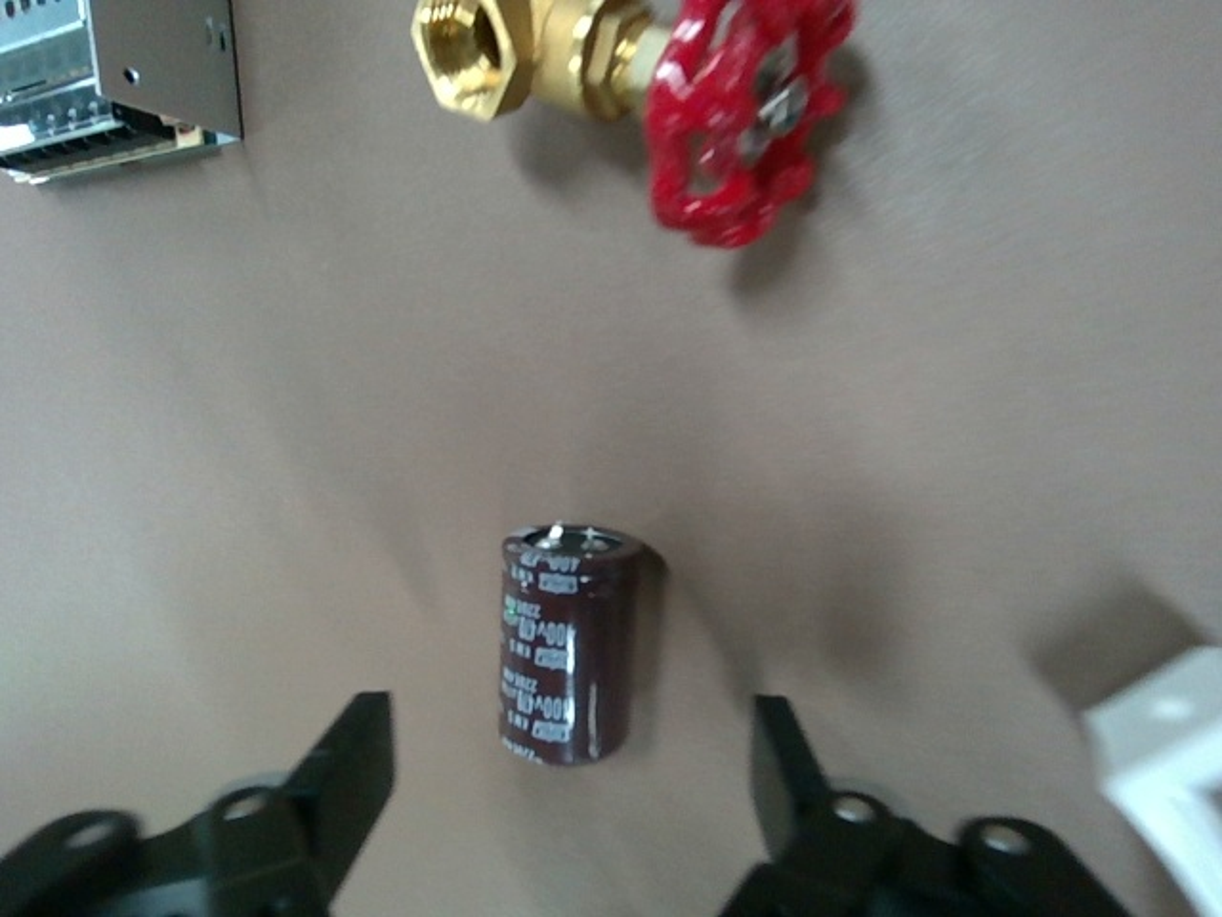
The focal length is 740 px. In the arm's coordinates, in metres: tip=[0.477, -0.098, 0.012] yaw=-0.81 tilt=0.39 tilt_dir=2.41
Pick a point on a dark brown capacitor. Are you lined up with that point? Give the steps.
Dark brown capacitor: pixel (568, 642)
Going straight down, the gripper lands at: (570, 746)
Gap right in the picture ≈ 0.004 m
Gap up in the picture ≈ 0.028 m
Picture right, in the arm's axes = (cos(yaw), sin(yaw)) = (cos(-0.81), sin(-0.81)) = (0.689, -0.724)
Picture up, in the arm's axes = (-sin(yaw), cos(yaw)) = (0.724, 0.689)
Move = gap right × picture right + gap up × picture up = 0.004 × (0.689, -0.724) + 0.028 × (0.724, 0.689) = (0.023, 0.016) m
Goal = tip + move = (0.477, -0.098) + (0.023, 0.016) = (0.500, -0.082) m
Distance to move = √(0.023² + 0.016²) = 0.028 m
Lined up (within 0.02 m)? 0.028 ≥ 0.02, so no
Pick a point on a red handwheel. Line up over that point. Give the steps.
Red handwheel: pixel (728, 111)
Going straight down, the gripper lands at: (570, 746)
Gap right in the picture ≈ 0.043 m
Gap up in the picture ≈ 0.119 m
Picture right, in the arm's axes = (cos(yaw), sin(yaw)) = (cos(-0.81), sin(-0.81)) = (0.689, -0.724)
Picture up, in the arm's axes = (-sin(yaw), cos(yaw)) = (0.724, 0.689)
Move = gap right × picture right + gap up × picture up = 0.043 × (0.689, -0.724) + 0.119 × (0.724, 0.689) = (0.116, 0.051) m
Goal = tip + move = (0.477, -0.098) + (0.116, 0.051) = (0.593, -0.047) m
Distance to move = √(0.116² + 0.051²) = 0.127 m
Lined up before the move (within 0.02 m)? 0.127 ≥ 0.02, so no
